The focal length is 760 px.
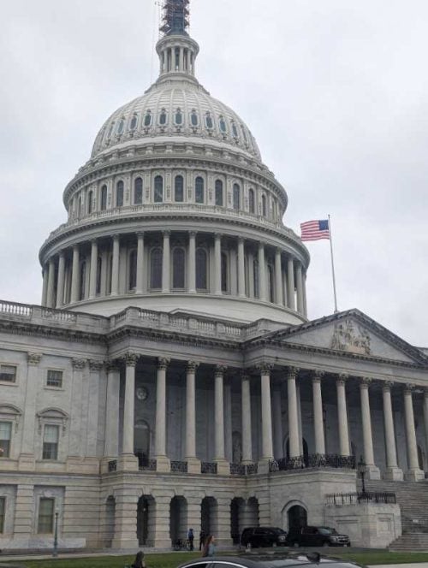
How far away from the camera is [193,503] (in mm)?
53656

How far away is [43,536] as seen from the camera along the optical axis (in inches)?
2007

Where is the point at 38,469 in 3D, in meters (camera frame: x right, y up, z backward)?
(-12.18, -12.83, -52.34)

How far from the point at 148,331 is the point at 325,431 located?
2154 cm

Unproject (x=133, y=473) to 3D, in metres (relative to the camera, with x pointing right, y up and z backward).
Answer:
(-5.52, -12.94, -51.59)

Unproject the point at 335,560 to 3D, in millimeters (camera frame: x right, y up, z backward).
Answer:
(1889, -4289, -11711)

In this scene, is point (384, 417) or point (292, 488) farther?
point (384, 417)

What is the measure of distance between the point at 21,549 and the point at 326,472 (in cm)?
2057

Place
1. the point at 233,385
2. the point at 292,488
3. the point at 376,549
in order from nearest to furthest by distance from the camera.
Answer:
1. the point at 376,549
2. the point at 292,488
3. the point at 233,385

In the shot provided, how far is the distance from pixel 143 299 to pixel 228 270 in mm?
9802

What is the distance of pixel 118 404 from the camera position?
55.8 meters

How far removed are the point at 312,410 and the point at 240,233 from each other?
768 inches

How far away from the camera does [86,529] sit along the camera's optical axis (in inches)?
2068

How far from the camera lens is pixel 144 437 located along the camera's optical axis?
192 feet

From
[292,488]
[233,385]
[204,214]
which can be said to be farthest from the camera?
[204,214]

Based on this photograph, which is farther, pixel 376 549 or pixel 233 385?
pixel 233 385

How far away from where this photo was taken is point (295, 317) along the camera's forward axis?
79.5 metres

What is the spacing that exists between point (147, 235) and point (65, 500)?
99.1ft

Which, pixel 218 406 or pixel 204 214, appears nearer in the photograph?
pixel 218 406

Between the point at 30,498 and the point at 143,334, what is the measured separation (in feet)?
44.9

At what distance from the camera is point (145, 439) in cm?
5859

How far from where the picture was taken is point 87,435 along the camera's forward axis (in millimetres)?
54719

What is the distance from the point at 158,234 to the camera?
74938 mm
